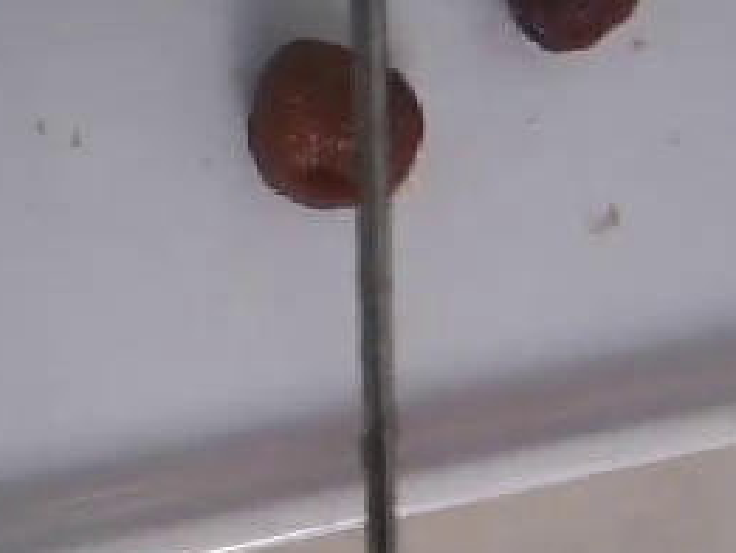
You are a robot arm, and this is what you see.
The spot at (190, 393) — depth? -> around 0.230 metres
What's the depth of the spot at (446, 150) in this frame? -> around 0.242 metres
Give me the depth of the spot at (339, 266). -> around 0.237 metres
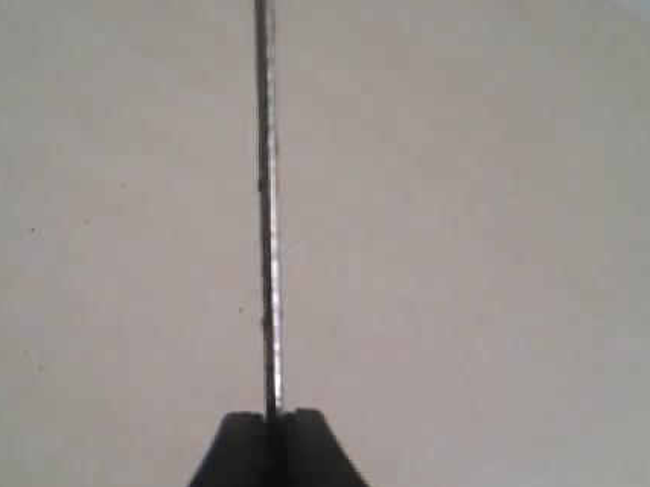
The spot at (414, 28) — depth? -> around 0.374 metres
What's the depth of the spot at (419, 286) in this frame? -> around 0.341 metres
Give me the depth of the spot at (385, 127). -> around 0.355 metres
